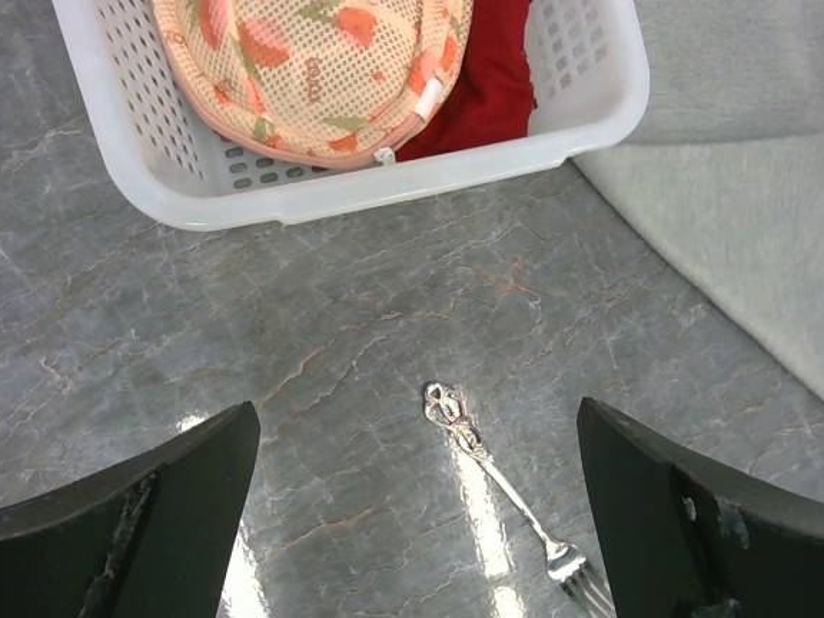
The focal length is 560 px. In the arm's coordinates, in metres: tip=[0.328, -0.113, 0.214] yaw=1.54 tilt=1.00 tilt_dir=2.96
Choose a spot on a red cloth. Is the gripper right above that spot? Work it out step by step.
Red cloth: pixel (487, 110)
Spot straight below the gripper: (345, 409)
Error right in the image ≈ 0.075 m
Error up in the image ≈ 0.171 m
Image right, in the arm's axes = (cos(yaw), sin(yaw)) = (cos(1.54), sin(1.54)) = (0.031, 1.000)
Image up, in the arm's axes = (-sin(yaw), cos(yaw)) = (-1.000, 0.031)
Move = error right × image right + error up × image up = 0.075 × (0.031, 1.000) + 0.171 × (-1.000, 0.031) = (-0.169, 0.080) m
Target = tip + move = (0.328, -0.113) + (-0.169, 0.080) = (0.159, -0.033) m
Distance to move = √((-0.169)² + 0.080²) = 0.187 m
Lined up (within 0.02 m)? 0.187 ≥ 0.02, so no
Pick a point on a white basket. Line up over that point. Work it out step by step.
White basket: pixel (159, 143)
Spot straight below the gripper: (345, 409)
Error right in the image ≈ -0.096 m
Error up in the image ≈ 0.125 m
Image right, in the arm's axes = (cos(yaw), sin(yaw)) = (cos(1.54), sin(1.54)) = (0.031, 1.000)
Image up, in the arm's axes = (-sin(yaw), cos(yaw)) = (-1.000, 0.031)
Move = error right × image right + error up × image up = -0.096 × (0.031, 1.000) + 0.125 × (-1.000, 0.031) = (-0.128, -0.092) m
Target = tip + move = (0.328, -0.113) + (-0.128, -0.092) = (0.200, -0.205) m
Distance to move = √((-0.128)² + (-0.092)²) = 0.158 m
Lined up already (within 0.02 m)? 0.158 ≥ 0.02, so no
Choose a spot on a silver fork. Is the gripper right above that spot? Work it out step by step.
Silver fork: pixel (568, 565)
Spot straight below the gripper: (345, 409)
Error right in the image ≈ 0.150 m
Error up in the image ≈ -0.106 m
Image right, in the arm's axes = (cos(yaw), sin(yaw)) = (cos(1.54), sin(1.54)) = (0.031, 1.000)
Image up, in the arm's axes = (-sin(yaw), cos(yaw)) = (-1.000, 0.031)
Move = error right × image right + error up × image up = 0.150 × (0.031, 1.000) + (-0.106) × (-1.000, 0.031) = (0.111, 0.147) m
Target = tip + move = (0.328, -0.113) + (0.111, 0.147) = (0.439, 0.034) m
Distance to move = √(0.111² + 0.147²) = 0.184 m
Lined up (within 0.02 m)? 0.184 ≥ 0.02, so no
